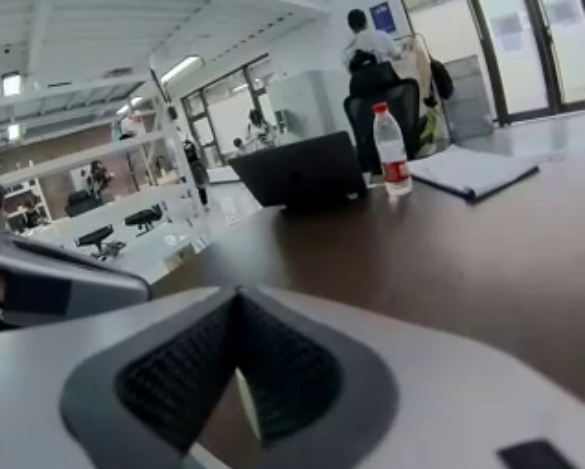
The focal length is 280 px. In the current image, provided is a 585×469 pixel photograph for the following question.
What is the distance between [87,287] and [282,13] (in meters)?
4.61

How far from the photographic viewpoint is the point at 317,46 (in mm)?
3629

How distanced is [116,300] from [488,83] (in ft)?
14.67

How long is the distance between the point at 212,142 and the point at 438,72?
4208mm

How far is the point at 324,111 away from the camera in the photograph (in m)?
3.92

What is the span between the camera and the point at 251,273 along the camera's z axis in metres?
0.55

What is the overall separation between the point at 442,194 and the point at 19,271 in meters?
0.70

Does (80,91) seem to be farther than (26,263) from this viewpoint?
Yes

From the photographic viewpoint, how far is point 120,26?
209.2 centimetres

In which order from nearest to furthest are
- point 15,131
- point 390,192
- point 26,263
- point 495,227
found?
point 26,263, point 495,227, point 390,192, point 15,131

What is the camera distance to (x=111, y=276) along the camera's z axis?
13.0cm

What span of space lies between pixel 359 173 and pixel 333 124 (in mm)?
3807

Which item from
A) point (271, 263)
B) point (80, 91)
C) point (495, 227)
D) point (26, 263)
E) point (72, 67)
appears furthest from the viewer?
point (72, 67)

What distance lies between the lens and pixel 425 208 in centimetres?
57.6

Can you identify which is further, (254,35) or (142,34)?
(254,35)

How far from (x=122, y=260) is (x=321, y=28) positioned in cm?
406.1

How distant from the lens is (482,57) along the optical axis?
2.92 meters

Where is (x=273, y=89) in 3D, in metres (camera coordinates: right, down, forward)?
(-0.253, -2.248, 3.925)

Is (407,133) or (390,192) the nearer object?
(390,192)

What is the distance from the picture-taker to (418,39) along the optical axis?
2.69m

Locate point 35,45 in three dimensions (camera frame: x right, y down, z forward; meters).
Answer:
(-2.302, -1.556, 1.426)

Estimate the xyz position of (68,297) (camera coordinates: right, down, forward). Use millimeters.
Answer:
(-104, 37, 112)

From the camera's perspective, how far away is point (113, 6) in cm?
166.6
